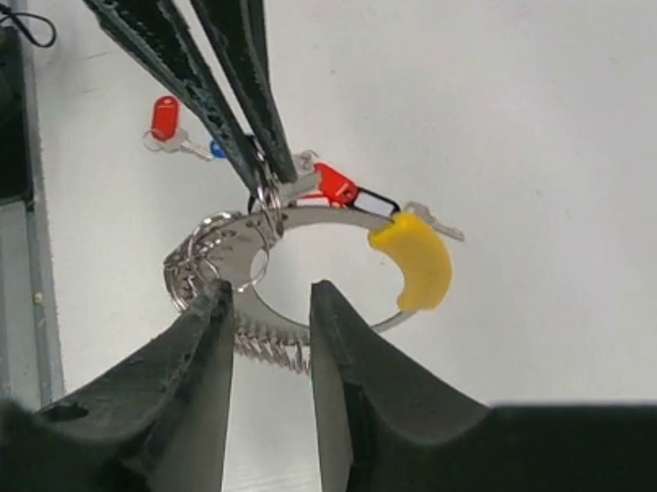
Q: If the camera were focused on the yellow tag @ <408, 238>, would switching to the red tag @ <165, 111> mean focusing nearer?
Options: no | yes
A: no
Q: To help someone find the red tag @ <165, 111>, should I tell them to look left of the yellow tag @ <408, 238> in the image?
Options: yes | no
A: yes
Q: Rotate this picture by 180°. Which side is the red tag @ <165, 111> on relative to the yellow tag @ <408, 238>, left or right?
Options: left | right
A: right
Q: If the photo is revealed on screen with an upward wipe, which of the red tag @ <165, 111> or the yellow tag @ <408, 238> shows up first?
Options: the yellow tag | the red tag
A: the yellow tag
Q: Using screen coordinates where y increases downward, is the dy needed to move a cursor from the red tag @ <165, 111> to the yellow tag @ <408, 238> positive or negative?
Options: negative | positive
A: positive
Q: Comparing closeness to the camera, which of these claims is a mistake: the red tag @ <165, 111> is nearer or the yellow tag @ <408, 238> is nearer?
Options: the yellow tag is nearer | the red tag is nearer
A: the red tag is nearer
